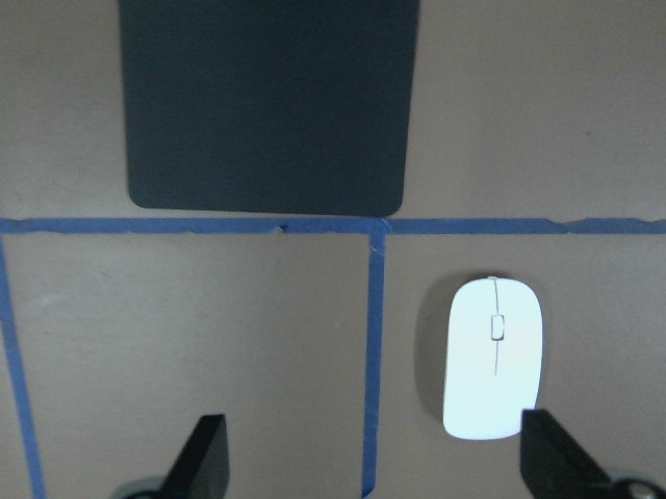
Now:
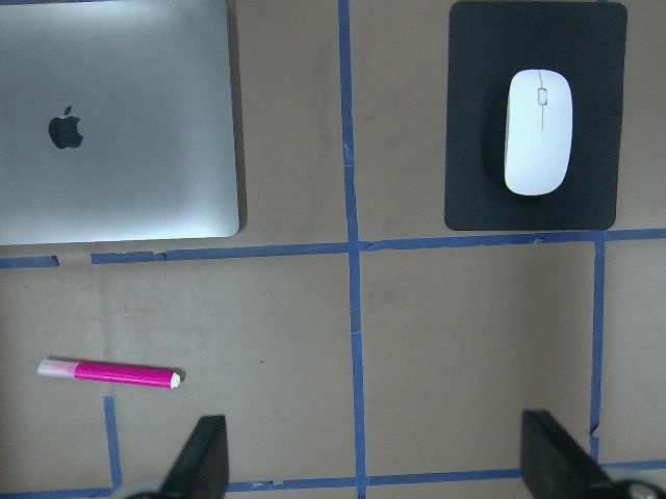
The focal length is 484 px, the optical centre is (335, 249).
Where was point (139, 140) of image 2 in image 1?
out of view
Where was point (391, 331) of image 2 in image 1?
[65, 351]
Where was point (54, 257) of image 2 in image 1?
out of view
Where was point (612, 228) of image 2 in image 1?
[396, 214]
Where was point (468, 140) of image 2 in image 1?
[154, 60]
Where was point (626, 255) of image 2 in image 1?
[419, 257]
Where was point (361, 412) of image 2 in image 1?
[38, 454]
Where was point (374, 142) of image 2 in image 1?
out of view
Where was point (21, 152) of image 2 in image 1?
out of view
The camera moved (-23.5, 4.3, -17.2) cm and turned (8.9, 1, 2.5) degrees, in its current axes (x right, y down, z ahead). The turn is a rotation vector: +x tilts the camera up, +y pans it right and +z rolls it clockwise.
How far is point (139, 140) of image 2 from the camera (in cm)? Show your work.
Match in image 1: out of view, so can't triangulate
Estimated depth ≈ 44.2 cm
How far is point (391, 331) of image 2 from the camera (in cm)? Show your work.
Match in image 1: (65, 351)
Lens distortion: small
Corrected for the turn = (65, 351) rotated by (-8.9, -1, -2.5) degrees = (47, 447)
Shift in x = 47 − 391 = -344 px
Pixels from centre = 47 − 335 = -288 px
Depth = (focal length × move right − pixels from centre × move ahead) ÷ shift = (484 × (-23.5) − (-288) × (-17.2)) ÷ (-344) = (-11374 − 4953.6) ÷ (-344) = -16327.6 ÷ (-344) = 47.5 cm
